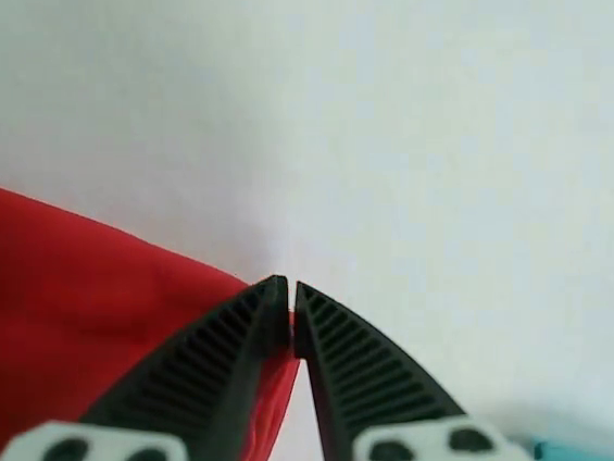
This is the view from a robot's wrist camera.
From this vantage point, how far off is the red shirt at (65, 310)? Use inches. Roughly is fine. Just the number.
6
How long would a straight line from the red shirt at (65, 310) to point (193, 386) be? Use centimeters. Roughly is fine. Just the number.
8
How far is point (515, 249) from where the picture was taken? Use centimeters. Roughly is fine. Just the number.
17
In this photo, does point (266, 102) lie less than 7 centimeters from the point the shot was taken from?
No.
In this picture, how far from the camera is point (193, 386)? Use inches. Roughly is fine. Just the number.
4
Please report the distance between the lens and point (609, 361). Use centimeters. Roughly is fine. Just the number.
18
